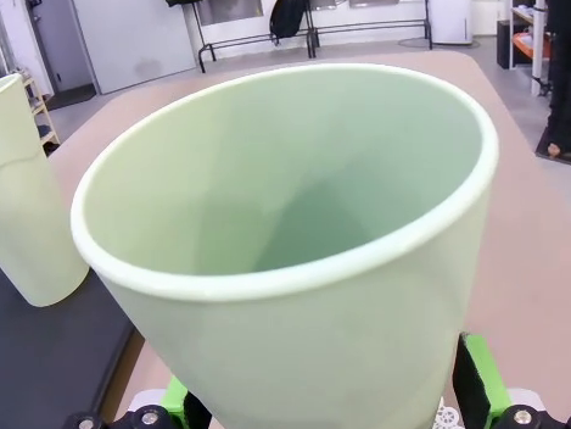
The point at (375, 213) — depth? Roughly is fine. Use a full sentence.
From where the picture was taken, the point at (375, 213) is about 12 centimetres away.
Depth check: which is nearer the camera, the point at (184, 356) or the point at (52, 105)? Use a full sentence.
Between the point at (52, 105) and the point at (184, 356), the nearer to the camera turns out to be the point at (184, 356).
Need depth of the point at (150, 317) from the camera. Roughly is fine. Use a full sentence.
The point at (150, 317) has a depth from the camera of 7 centimetres.
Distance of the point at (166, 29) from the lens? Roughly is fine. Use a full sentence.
The point at (166, 29) lies at roughly 365 centimetres from the camera.
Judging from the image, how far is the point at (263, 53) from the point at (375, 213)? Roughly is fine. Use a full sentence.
The vector from the point at (263, 53) to the point at (375, 213) has a length of 396 centimetres.
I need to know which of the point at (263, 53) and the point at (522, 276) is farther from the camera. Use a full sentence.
For the point at (263, 53) versus the point at (522, 276), the deeper object is the point at (263, 53).
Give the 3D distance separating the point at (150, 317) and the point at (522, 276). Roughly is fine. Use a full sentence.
The actual distance between the point at (150, 317) and the point at (522, 276) is close to 24 centimetres.
